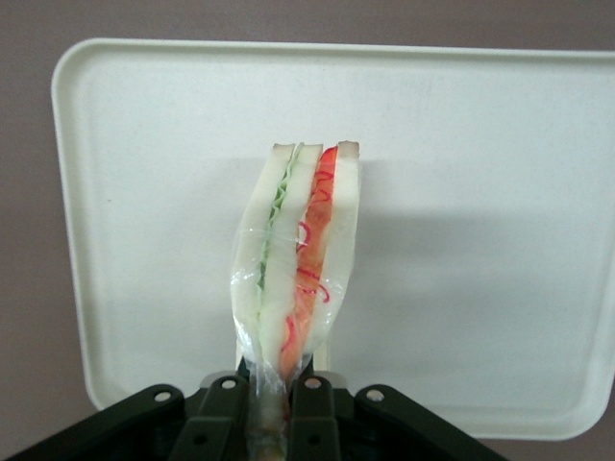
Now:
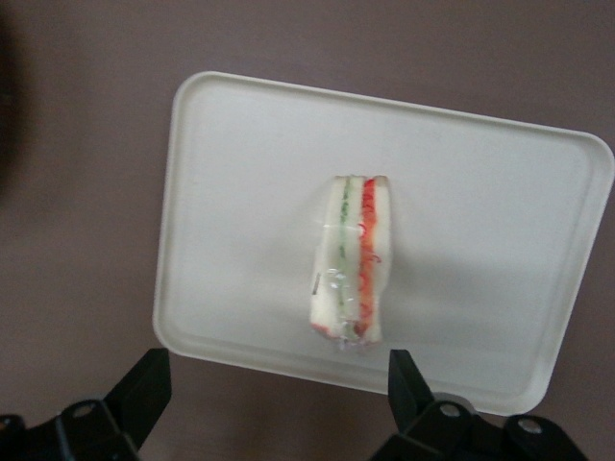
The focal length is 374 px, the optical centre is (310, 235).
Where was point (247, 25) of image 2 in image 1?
out of view
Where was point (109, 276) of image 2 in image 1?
[17, 338]
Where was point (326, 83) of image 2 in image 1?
[261, 33]
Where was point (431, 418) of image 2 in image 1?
on the gripper
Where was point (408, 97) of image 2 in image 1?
[379, 38]
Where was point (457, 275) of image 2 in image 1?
[476, 271]
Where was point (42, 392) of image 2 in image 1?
out of view
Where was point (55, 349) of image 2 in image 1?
out of view
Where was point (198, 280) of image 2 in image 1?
[137, 327]
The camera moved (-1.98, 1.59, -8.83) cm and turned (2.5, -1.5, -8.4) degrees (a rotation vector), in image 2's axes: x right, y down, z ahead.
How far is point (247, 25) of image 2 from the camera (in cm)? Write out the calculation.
In image 1: out of view, so can't triangulate
Estimated depth ≈ 31.4 cm
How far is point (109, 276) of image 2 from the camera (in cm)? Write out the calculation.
In image 1: (17, 338)
Lens distortion: small
Without the rotation = (17, 338) rotated by (-2.5, 1.5, 8.4) degrees = (17, 310)
Disparity in x = 17 − 109 = -92 px
Pixels from centre = 17 − 310 = -293 px
Depth = (focal length × move right − pixels from centre × move ahead) / disparity = (374 × (-1.98) − (-293) × (-8.83)) / (-92) = (-740.52 − 2587.19) / (-92) = -3327.71 / (-92) = 36.2 cm
